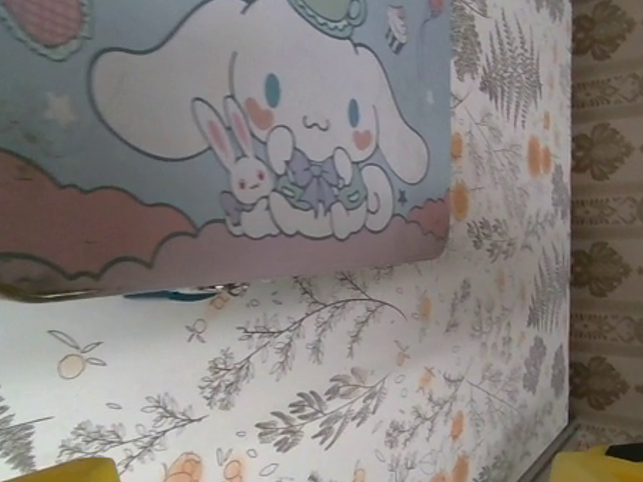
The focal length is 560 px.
**Question:** Find the depth of the point at [557, 243].
**Answer:** 0.603 m.

**Question:** Please tell me the depth of the tin at [152, 103] as seen from the camera.
**Answer:** 0.112 m.

**Question:** Check: the point at [363, 308] nearer than 0.24 m to camera? Write 1 for yes and 0 for no.
**Answer:** 0

**Question:** Compute the depth difference, the point at [387, 232] minus the point at [42, 288].
**Answer:** 0.088 m.

**Question:** The point at [368, 135] — depth?
**Answer:** 0.173 m.

